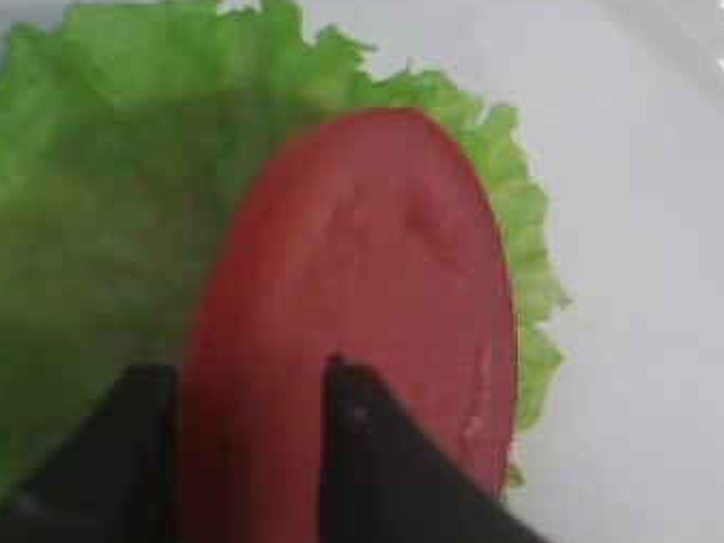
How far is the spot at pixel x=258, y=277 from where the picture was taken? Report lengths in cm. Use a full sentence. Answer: Relative to the camera, the spot at pixel x=258, y=277 sits at a depth of 12.5 cm.
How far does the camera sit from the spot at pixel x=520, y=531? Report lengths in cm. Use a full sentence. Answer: In this image, the depth of the spot at pixel x=520, y=531 is roughly 8.3 cm.
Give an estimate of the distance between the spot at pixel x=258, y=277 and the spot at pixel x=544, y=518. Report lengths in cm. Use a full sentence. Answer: The distance separating the spot at pixel x=258, y=277 and the spot at pixel x=544, y=518 is roughly 11.6 cm.
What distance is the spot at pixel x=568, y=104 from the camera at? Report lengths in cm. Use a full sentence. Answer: Looking through the camera, the spot at pixel x=568, y=104 is about 21.1 cm away.
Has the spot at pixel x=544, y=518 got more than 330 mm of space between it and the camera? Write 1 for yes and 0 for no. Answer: 0
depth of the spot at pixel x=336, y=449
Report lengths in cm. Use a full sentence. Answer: The spot at pixel x=336, y=449 appears at a camera distance of 10.6 cm.
